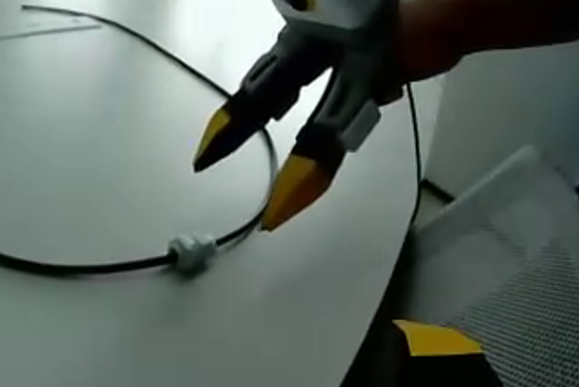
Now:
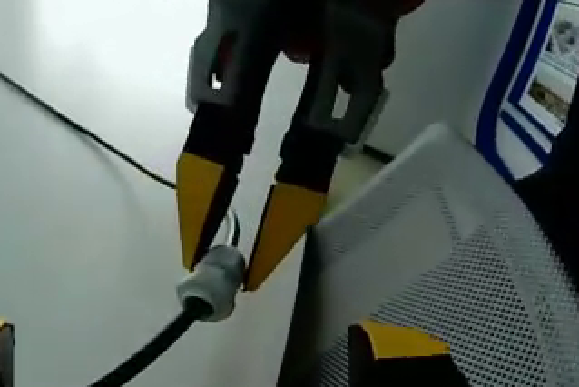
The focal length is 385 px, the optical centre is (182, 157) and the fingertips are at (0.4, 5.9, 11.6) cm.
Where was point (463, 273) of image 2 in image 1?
[538, 277]
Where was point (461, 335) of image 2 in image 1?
[532, 342]
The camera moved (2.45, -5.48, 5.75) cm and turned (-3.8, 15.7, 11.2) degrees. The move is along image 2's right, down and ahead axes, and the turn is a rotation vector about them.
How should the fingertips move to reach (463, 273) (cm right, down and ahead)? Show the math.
Match in image 1: (538, 277)
Lens distortion: too large to triangulate
Estimated depth ≈ 18.7 cm
Right of the camera ≈ 17.7 cm
Down from the camera ≈ 7.3 cm
From the fingertips = (right, down, depth) − fingertips = (17.7, 7.3, 18.7) − (0.4, 5.9, 11.6) = (17.3, 1.4, 7.1) cm
Between the fingers? no
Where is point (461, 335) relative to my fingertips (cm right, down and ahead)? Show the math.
Match in image 1: (532, 342)
Lens distortion: too large to triangulate
Estimated depth ≈ 16.0 cm
Right of the camera ≈ 16.0 cm
Down from the camera ≈ 10.2 cm
From the fingertips = (right, down, depth) − fingertips = (16.0, 10.2, 16.0) − (0.4, 5.9, 11.6) = (15.6, 4.3, 4.4) cm
Between the fingers? no
